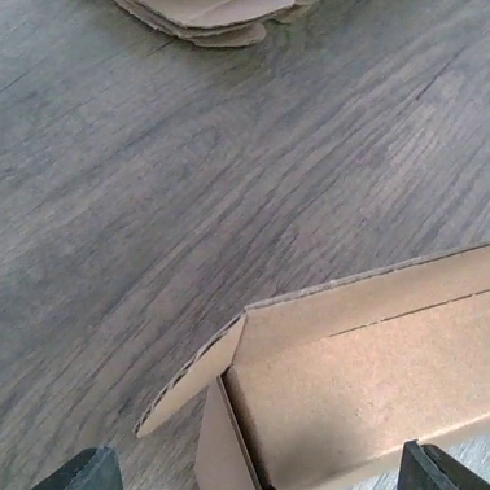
1. In 3D, how far are the fingertips from the box at (441,348)? Round it.
I estimate 5 cm.
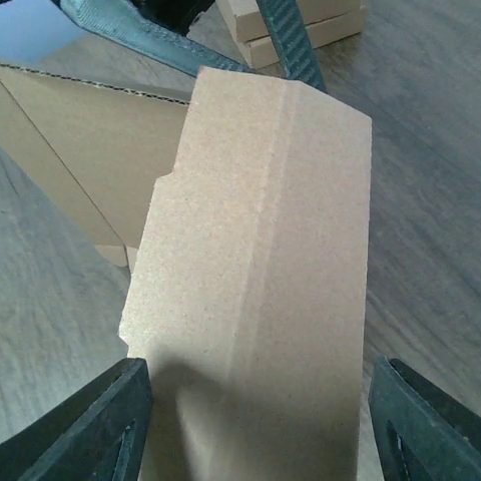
2. In 3D, how far are the fingertips from the box at (248,24)? Round it.
I estimate 39 cm.
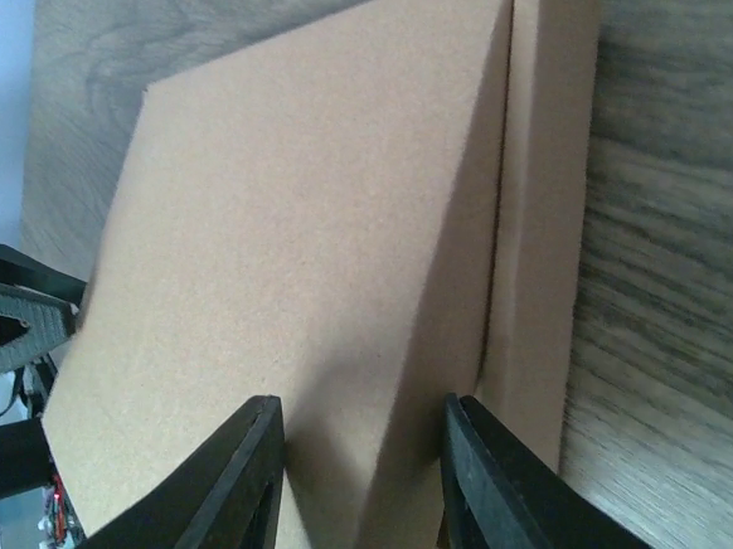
3. In 3D, how far are the fingertips from the paper box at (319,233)? Round it.
I estimate 4 cm.
